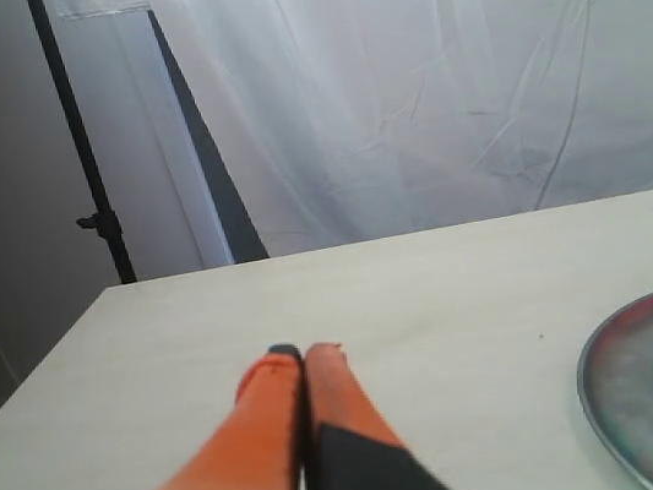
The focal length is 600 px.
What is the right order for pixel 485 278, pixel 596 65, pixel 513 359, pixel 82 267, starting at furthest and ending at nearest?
pixel 82 267, pixel 596 65, pixel 485 278, pixel 513 359

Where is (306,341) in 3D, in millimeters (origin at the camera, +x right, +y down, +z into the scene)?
(-18, 89, 558)

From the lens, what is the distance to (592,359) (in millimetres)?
418

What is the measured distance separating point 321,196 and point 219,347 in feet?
1.198

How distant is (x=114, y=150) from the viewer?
46.31 inches

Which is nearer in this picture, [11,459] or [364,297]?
[11,459]

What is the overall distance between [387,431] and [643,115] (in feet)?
2.752

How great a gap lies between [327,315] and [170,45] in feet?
1.577

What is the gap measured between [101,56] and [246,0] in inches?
17.29

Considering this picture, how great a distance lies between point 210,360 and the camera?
0.566 m

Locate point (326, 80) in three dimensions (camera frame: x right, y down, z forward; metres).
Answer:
(0.000, -0.223, 0.812)

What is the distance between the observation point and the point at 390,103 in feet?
2.683

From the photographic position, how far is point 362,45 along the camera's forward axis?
0.788 m

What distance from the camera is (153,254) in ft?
4.191

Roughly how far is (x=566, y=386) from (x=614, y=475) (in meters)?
0.082

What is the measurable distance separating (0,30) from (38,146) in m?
0.230

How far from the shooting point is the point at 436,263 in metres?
0.640

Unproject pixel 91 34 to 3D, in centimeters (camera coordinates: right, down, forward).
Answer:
(-42.6, -38.1, 107.3)

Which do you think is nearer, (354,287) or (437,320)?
(437,320)

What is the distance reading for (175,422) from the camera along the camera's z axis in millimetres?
494

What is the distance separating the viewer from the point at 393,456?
7.9cm

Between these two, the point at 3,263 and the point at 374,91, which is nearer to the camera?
the point at 374,91

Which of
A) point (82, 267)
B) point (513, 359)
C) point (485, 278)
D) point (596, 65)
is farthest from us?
point (82, 267)
